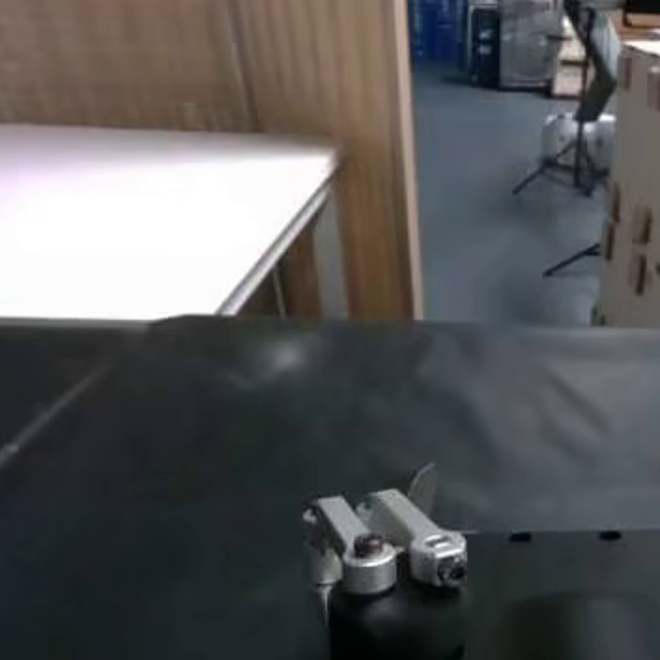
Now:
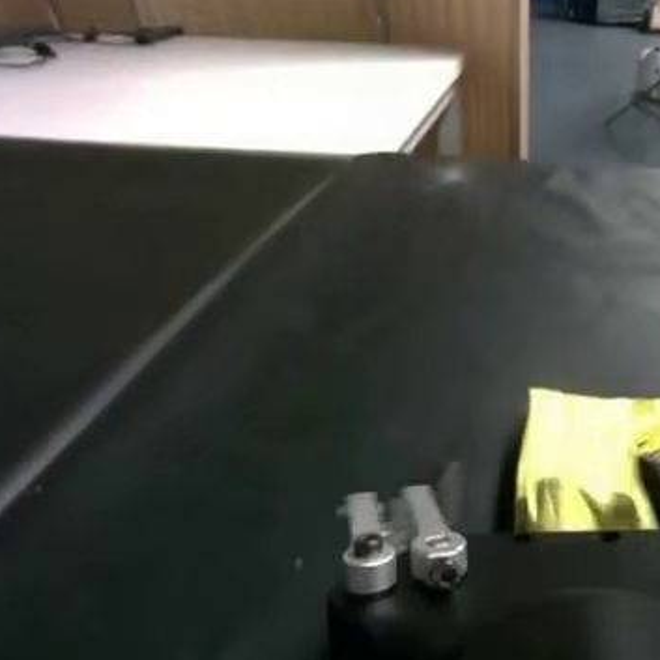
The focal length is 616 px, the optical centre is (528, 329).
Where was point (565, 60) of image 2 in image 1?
[471, 128]
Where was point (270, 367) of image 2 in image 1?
out of view
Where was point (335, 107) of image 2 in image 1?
[154, 229]
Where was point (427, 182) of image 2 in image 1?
[246, 371]
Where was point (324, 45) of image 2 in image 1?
[168, 135]
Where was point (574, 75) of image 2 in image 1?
[480, 141]
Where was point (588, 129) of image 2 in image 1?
[495, 198]
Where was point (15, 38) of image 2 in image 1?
out of view
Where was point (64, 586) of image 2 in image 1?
out of view
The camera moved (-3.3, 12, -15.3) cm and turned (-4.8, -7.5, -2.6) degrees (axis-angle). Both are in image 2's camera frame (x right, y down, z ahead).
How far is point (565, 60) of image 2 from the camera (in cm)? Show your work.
Match in image 1: (471, 128)
Lens distortion: small
Corrected for the turn = (471, 128) rotated by (4.8, 7.5, 2.6) degrees = (562, 69)
Disparity in y = 69 - 60 = 9 px, too small to triangulate
Estimated depth ≈ 453.2 cm
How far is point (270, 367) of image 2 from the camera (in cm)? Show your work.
Match in image 1: out of view, so can't triangulate
Estimated depth ≈ 34.2 cm
